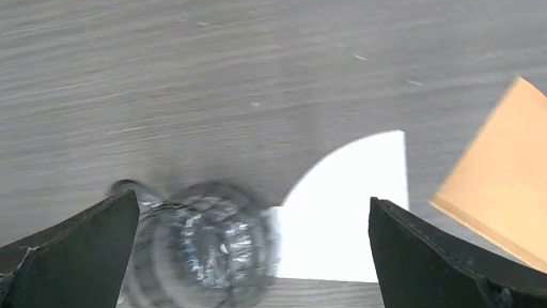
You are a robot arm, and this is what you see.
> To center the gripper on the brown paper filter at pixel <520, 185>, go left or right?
right
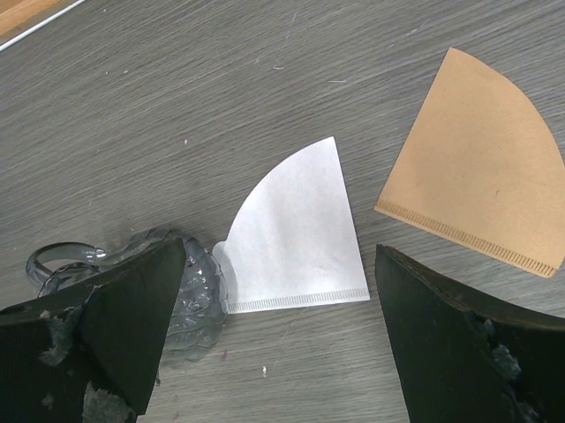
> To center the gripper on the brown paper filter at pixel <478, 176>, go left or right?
right
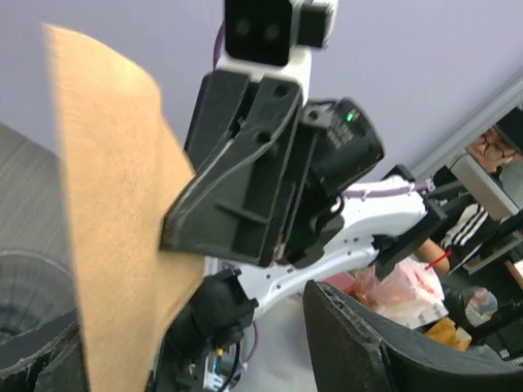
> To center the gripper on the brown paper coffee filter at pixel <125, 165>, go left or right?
left
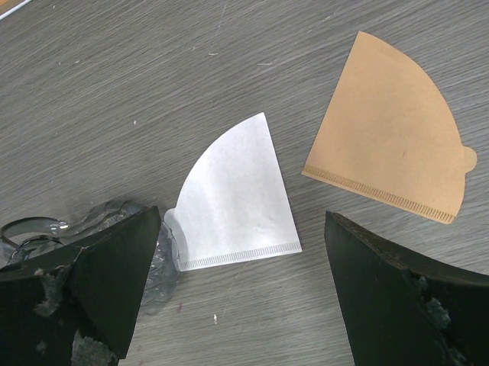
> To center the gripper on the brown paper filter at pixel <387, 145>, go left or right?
right
